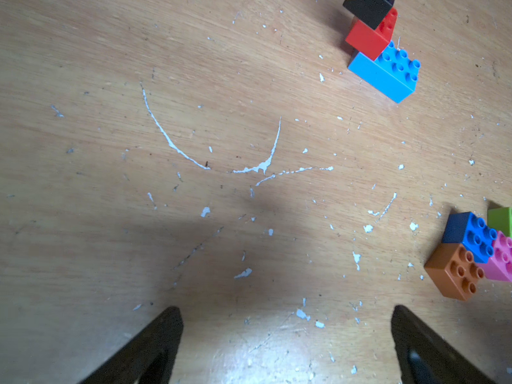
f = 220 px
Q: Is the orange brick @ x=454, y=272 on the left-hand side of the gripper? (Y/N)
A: N
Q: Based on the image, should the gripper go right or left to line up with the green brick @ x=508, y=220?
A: right
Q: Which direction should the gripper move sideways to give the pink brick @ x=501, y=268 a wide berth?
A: left
